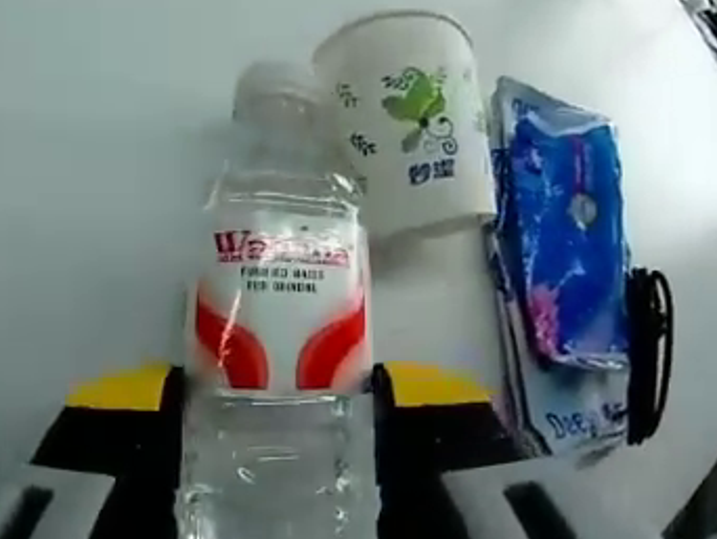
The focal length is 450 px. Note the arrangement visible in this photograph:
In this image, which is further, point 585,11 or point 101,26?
point 585,11

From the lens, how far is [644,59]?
1.506ft

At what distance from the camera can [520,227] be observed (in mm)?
212

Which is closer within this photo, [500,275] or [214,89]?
[214,89]

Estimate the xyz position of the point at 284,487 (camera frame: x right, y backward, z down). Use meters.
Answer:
(-0.018, -0.114, 0.063)

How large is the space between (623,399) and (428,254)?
17.1 cm

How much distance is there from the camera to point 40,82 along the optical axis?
0.451ft

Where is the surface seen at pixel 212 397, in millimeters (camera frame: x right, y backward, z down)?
(-35, -105, 34)

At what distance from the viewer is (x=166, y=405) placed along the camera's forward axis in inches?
3.66

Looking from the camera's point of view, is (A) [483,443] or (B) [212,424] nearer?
(A) [483,443]

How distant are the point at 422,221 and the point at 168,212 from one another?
0.308 feet

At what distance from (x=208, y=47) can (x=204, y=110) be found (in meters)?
0.036

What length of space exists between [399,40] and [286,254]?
9.7cm

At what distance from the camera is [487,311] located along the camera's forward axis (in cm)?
21.2

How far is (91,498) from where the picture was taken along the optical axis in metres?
0.060

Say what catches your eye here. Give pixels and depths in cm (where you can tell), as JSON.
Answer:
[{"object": "paper cup", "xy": [409, 122], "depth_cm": 15.1}, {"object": "water bottle", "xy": [275, 365]}]

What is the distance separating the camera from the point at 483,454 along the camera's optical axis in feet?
0.266

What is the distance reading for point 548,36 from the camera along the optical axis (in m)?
0.327
